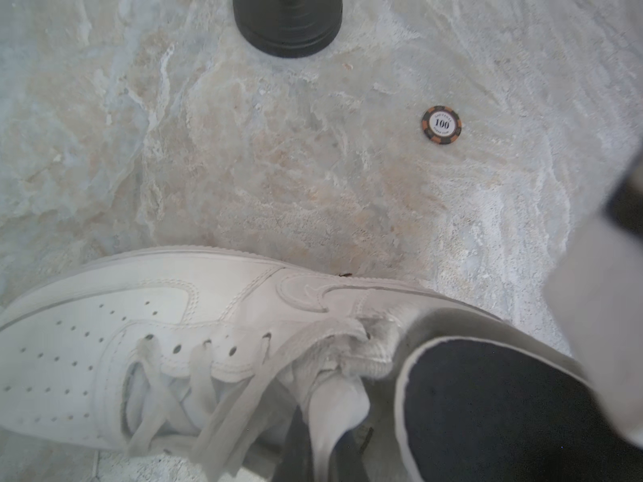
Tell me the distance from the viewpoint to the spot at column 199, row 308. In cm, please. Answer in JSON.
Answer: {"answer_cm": 14.0}
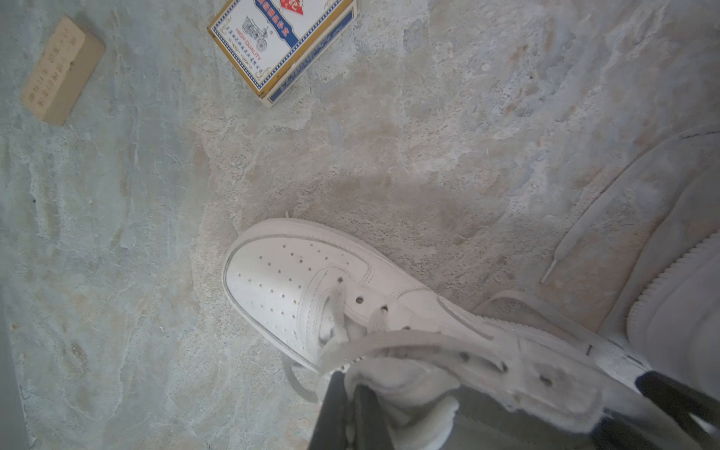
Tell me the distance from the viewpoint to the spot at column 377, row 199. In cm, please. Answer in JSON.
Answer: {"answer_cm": 18.9}
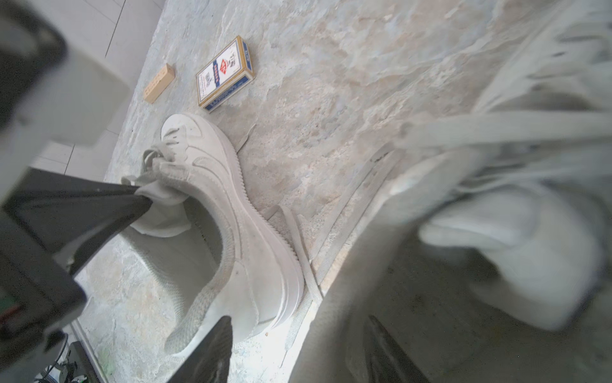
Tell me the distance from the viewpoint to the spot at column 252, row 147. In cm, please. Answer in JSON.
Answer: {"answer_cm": 27.0}
